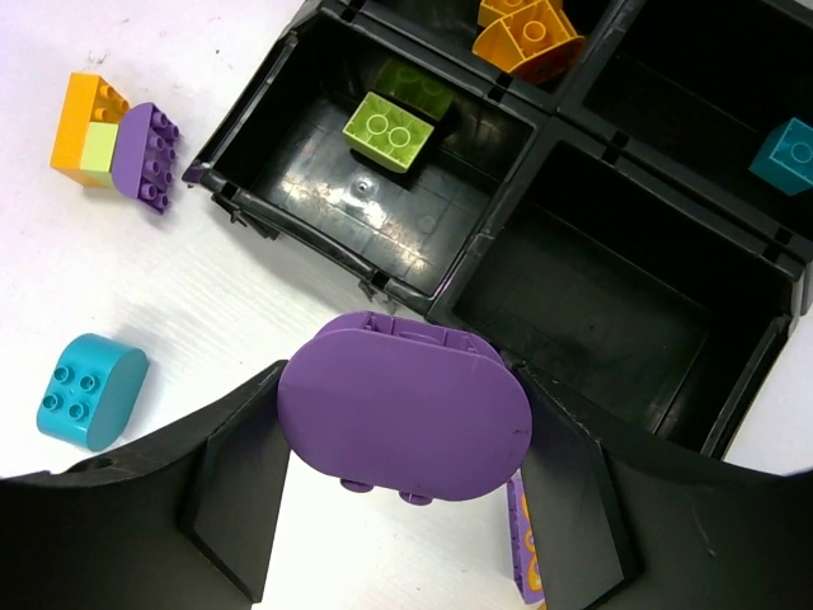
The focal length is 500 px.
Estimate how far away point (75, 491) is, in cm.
5.2
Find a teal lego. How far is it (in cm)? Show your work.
Position in the image: (85, 407)
Edge pixels: (72, 443), (111, 341)
Size in the image = √((111 − 72)² + (443 − 341)²) = 109 px
Physical size ≈ 5.9 cm
Depth = focal length × physical size ÷ size in the image = 500 × 5.9 ÷ 109 = 27.1 cm
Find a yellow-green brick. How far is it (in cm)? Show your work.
Position in the image: (99, 139)
Edge pixels: (96, 179), (101, 122)
Size in the image = √((101 − 96)² + (179 − 122)²) = 57 px
Physical size ≈ 3.5 cm
Depth = focal length × physical size ÷ size in the image = 500 × 3.5 ÷ 57 = 30.7 cm
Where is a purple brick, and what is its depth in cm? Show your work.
Position in the image: (145, 155)
Edge pixels: (138, 199), (153, 105)
Size in the image = √((153 − 138)² + (199 − 105)²) = 95 px
Physical size ≈ 6.1 cm
Depth = focal length × physical size ÷ size in the image = 500 × 6.1 ÷ 95 = 32.1 cm
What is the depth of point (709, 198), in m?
0.236
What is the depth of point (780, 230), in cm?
23.6
